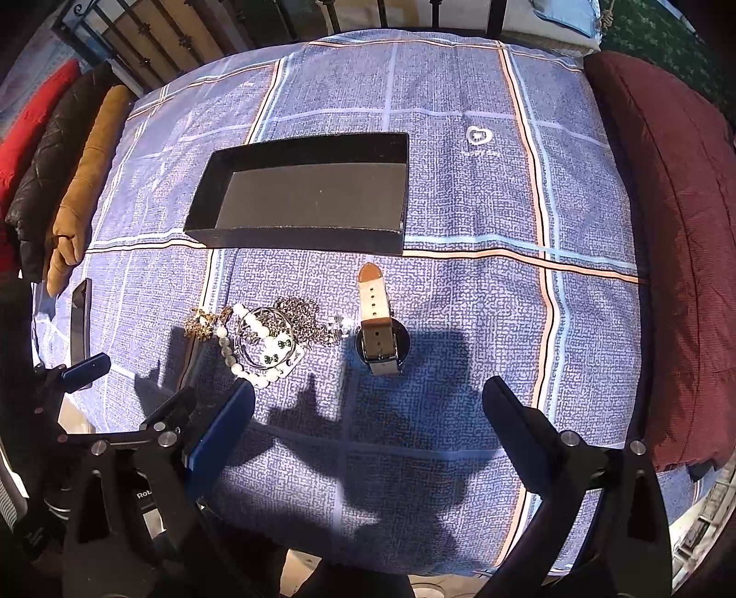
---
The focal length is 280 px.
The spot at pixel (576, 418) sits 7 in from the camera.
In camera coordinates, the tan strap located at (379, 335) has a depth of 6 in.
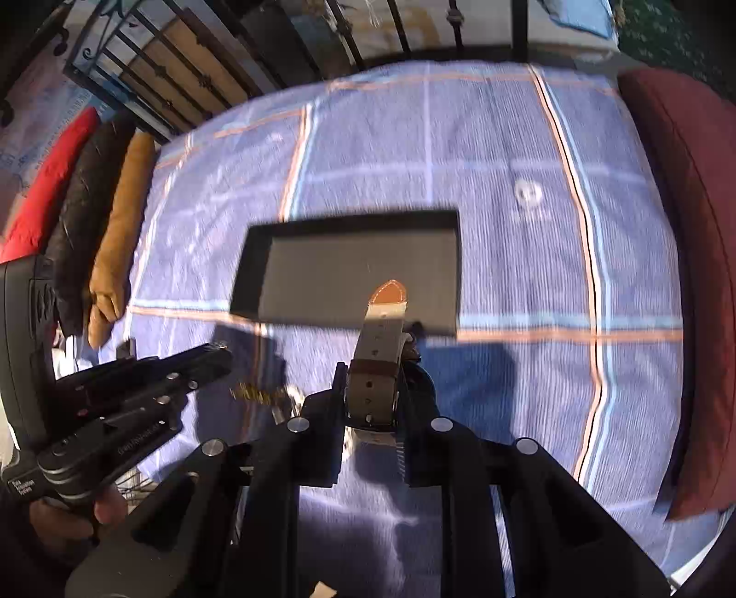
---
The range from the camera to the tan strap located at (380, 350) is 4 in.
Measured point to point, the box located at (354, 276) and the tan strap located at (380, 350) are 7 in apart.
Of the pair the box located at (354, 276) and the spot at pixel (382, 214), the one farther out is the box located at (354, 276).
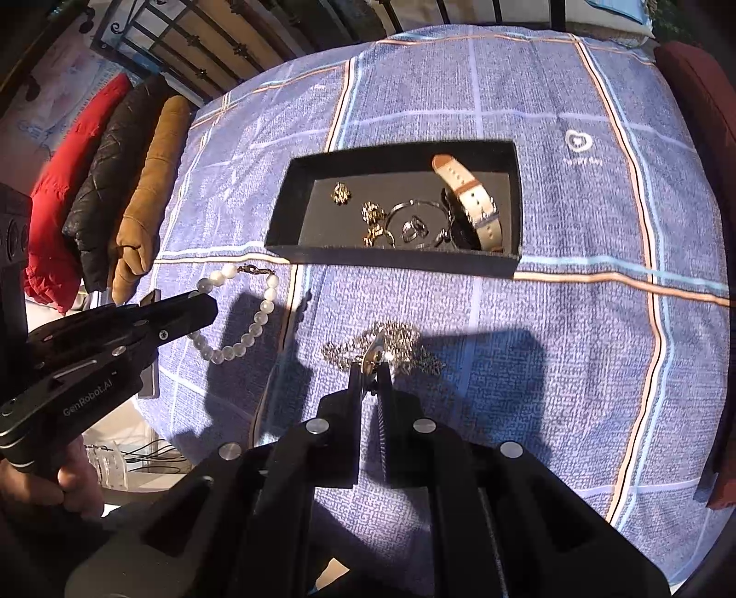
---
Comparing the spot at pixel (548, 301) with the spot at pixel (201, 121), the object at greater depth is the spot at pixel (201, 121).
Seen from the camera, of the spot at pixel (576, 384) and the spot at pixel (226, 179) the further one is the spot at pixel (226, 179).
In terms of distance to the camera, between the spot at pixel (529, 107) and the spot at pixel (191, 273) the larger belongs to the spot at pixel (191, 273).
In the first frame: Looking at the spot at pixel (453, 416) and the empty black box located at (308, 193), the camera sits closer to the spot at pixel (453, 416).
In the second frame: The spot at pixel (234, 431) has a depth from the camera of 10 in.
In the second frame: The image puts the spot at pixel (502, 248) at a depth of 9 in.
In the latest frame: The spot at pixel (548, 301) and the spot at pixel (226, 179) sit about 16 in from each other.
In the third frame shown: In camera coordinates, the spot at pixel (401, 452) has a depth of 3 in.
